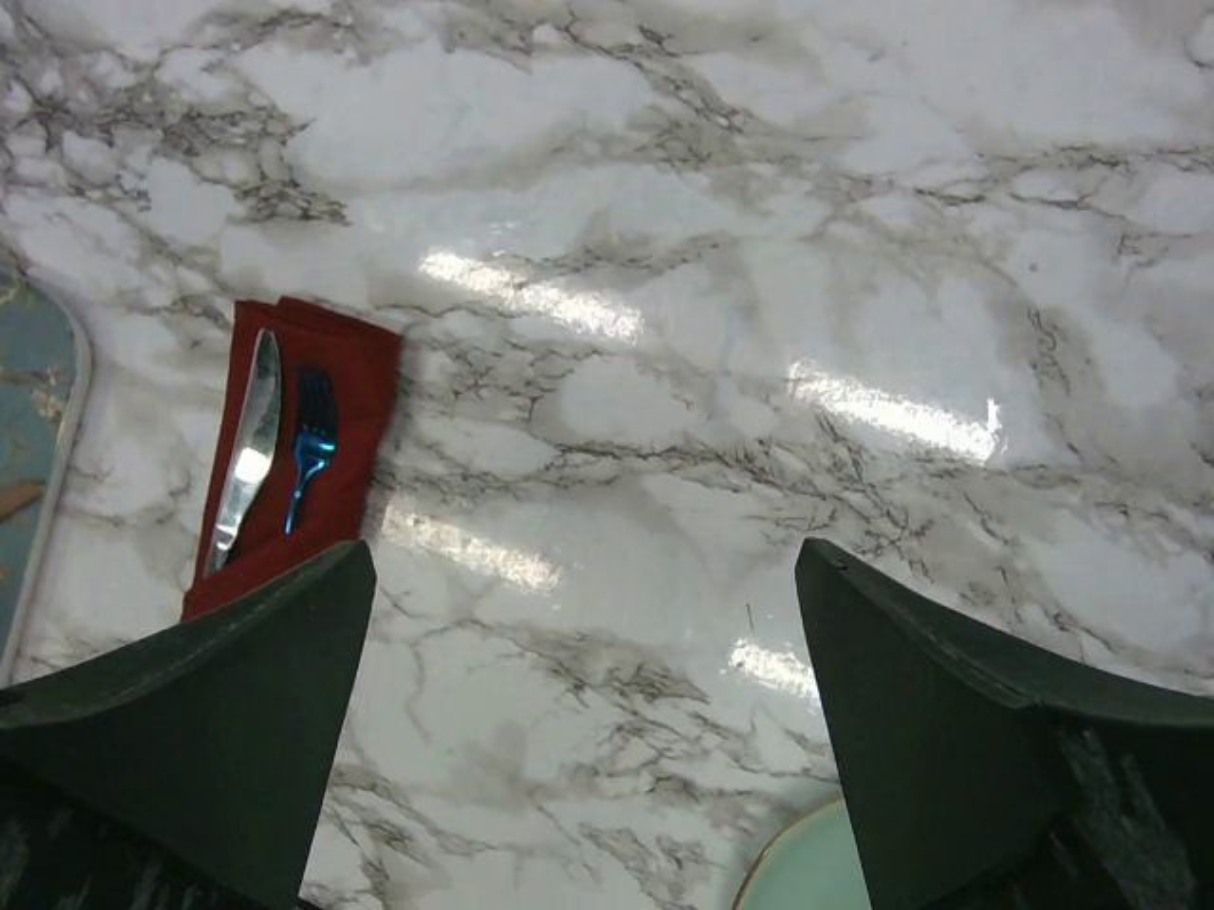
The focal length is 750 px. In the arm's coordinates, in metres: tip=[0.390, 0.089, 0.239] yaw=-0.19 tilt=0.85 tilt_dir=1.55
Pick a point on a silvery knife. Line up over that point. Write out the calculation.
Silvery knife: at (255, 444)
Where the gripper would land: (686, 480)
Error right in the image ≈ -0.223 m
Error up in the image ≈ 0.020 m
Image right, in the arm's axes = (cos(yaw), sin(yaw)) = (cos(-0.19), sin(-0.19)) = (0.982, -0.189)
Image up, in the arm's axes = (-sin(yaw), cos(yaw)) = (0.189, 0.982)
Move = error right · image right + error up · image up = -0.223 · (0.982, -0.189) + 0.020 · (0.189, 0.982) = (-0.215, 0.062) m
Target = tip + move = (0.390, 0.089) + (-0.215, 0.062) = (0.175, 0.151) m
Length of the move = √((-0.215)² + 0.062²) = 0.224 m
Already lined up (within 0.02 m)? 0.224 ≥ 0.02, so no
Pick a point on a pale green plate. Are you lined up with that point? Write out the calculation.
Pale green plate: at (807, 871)
Where the gripper would land: (686, 480)
Error right in the image ≈ 0.058 m
Error up in the image ≈ -0.189 m
Image right, in the arm's axes = (cos(yaw), sin(yaw)) = (cos(-0.19), sin(-0.19)) = (0.982, -0.189)
Image up, in the arm's axes = (-sin(yaw), cos(yaw)) = (0.189, 0.982)
Move = error right · image right + error up · image up = 0.058 · (0.982, -0.189) + (-0.189) · (0.189, 0.982) = (0.021, -0.197) m
Target = tip + move = (0.390, 0.089) + (0.021, -0.197) = (0.411, -0.108) m
Length of the move = √(0.021² + (-0.197)²) = 0.198 m
Lined up (within 0.02 m)? 0.198 ≥ 0.02, so no
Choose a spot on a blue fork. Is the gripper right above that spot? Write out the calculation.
Blue fork: at (313, 450)
Where the gripper would land: (686, 480)
Error right in the image ≈ -0.189 m
Error up in the image ≈ 0.017 m
Image right, in the arm's axes = (cos(yaw), sin(yaw)) = (cos(-0.19), sin(-0.19)) = (0.982, -0.189)
Image up, in the arm's axes = (-sin(yaw), cos(yaw)) = (0.189, 0.982)
Move = error right · image right + error up · image up = -0.189 · (0.982, -0.189) + 0.017 · (0.189, 0.982) = (-0.182, 0.052) m
Target = tip + move = (0.390, 0.089) + (-0.182, 0.052) = (0.208, 0.141) m
Length of the move = √((-0.182)² + 0.052²) = 0.189 m
Lined up (within 0.02 m)? 0.189 ≥ 0.02, so no
